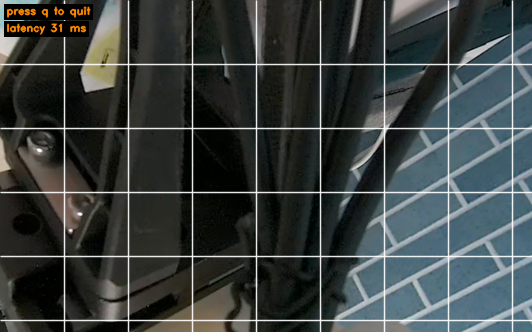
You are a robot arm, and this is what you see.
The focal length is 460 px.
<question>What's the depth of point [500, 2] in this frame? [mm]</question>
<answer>365</answer>
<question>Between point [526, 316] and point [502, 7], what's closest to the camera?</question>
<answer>point [502, 7]</answer>
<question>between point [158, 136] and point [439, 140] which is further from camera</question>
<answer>point [439, 140]</answer>
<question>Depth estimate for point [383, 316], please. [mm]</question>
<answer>572</answer>
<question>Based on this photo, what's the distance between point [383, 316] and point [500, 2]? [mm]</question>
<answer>359</answer>
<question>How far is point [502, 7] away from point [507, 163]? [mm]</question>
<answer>241</answer>
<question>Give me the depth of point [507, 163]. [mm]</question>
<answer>551</answer>
